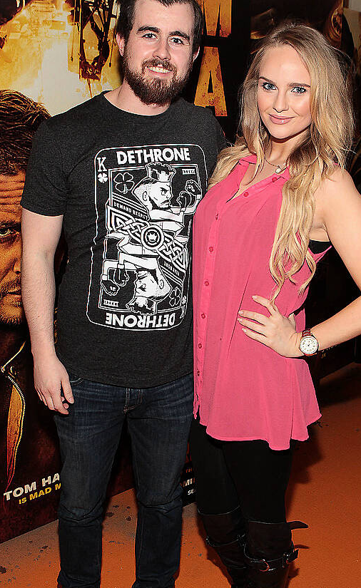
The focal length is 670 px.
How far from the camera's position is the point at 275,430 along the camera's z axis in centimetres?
172

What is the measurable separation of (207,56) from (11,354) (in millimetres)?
1381

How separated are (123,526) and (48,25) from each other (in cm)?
191

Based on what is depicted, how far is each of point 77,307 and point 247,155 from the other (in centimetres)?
64

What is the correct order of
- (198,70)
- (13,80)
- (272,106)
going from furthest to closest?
(198,70) > (13,80) > (272,106)

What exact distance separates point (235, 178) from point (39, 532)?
167 cm

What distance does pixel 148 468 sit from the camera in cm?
195

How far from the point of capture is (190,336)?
1.93m

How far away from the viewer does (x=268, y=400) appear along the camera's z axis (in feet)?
5.70

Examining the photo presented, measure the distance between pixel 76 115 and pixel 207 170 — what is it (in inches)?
15.3

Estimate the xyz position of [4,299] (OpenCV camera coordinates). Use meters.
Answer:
(-0.62, 0.02, 2.37)

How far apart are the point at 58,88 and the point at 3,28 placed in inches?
10.5

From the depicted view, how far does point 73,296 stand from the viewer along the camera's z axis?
1835 mm

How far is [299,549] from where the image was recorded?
2.56m

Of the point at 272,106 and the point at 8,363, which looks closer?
the point at 272,106

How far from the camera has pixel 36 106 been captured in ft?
7.61

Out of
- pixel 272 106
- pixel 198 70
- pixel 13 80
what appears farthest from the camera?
pixel 198 70

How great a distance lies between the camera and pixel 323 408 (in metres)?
3.92

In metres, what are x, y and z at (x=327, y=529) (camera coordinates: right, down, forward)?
(0.60, 0.96, 2.68)

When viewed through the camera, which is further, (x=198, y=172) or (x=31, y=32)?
(x=31, y=32)

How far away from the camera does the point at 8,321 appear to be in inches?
94.2

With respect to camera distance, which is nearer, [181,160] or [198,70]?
[181,160]

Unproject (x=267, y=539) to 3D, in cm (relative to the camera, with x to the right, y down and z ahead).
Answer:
(24, 68, 181)
